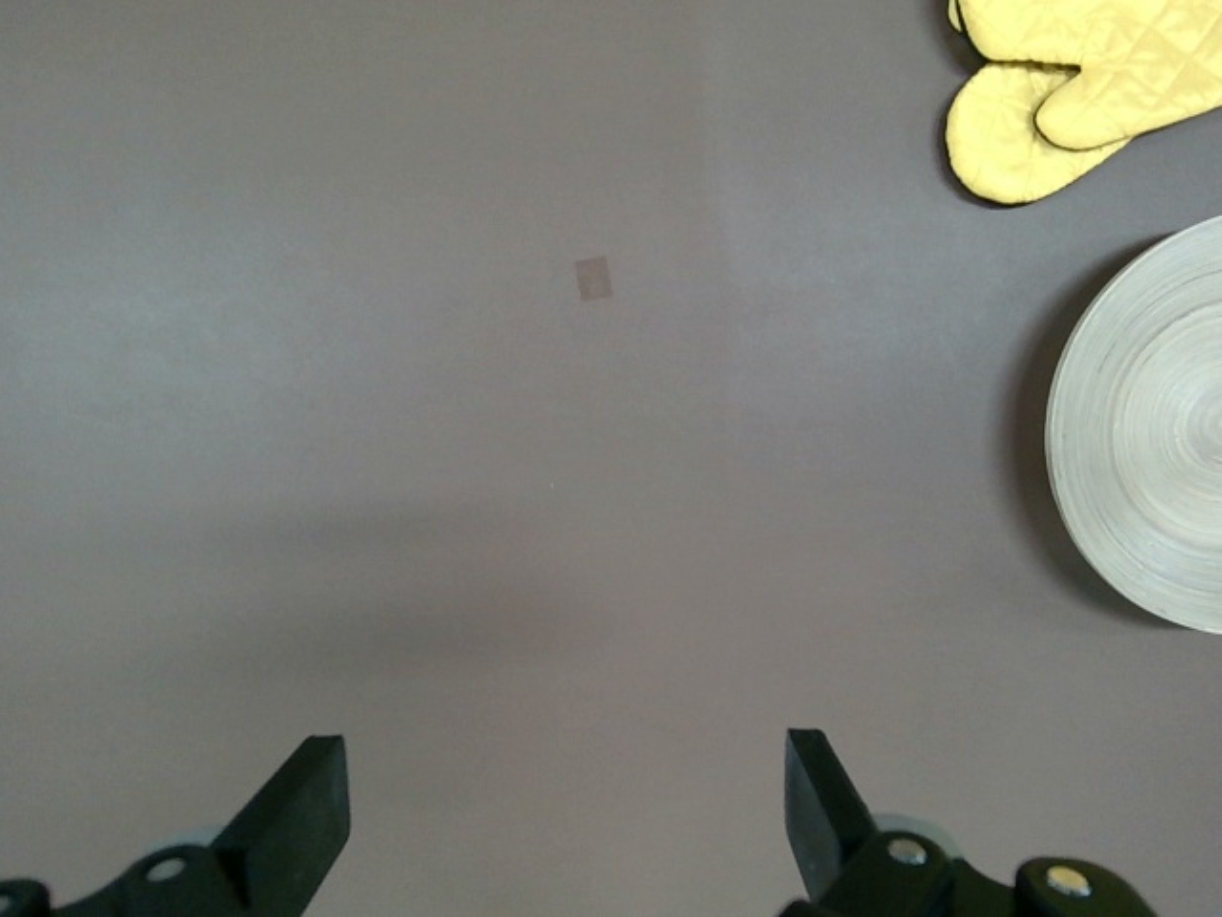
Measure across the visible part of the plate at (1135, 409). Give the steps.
Physical size ≈ 24.1 cm
Opposite edges: (1134, 260), (1134, 602)
Apparent size = 602 − 260 = 342 px
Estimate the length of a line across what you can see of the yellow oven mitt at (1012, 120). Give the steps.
Physical size ≈ 10.1 cm
Opposite edges: (976, 72), (1062, 187)
Apparent size = √((1062 − 976)² + (187 − 72)²) = 144 px
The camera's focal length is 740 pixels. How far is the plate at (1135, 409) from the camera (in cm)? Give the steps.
Depth = focal length × physical size ÷ apparent size = 740 × 24.1 ÷ 342 = 52.1 cm
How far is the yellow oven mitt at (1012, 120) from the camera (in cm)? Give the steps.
Depth = focal length × physical size ÷ apparent size = 740 × 10.1 ÷ 144 = 51.9 cm
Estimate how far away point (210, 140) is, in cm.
54.6
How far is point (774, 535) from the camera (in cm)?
56.6
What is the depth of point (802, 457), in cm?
55.8
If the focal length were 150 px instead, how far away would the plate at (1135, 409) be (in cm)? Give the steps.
Depth = focal length × physical size ÷ apparent size = 150 × 24.1 ÷ 342 = 10.6 cm
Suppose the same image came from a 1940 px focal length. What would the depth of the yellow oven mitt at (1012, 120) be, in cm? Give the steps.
Depth = focal length × physical size ÷ apparent size = 1940 × 10.1 ÷ 144 = 136.1 cm
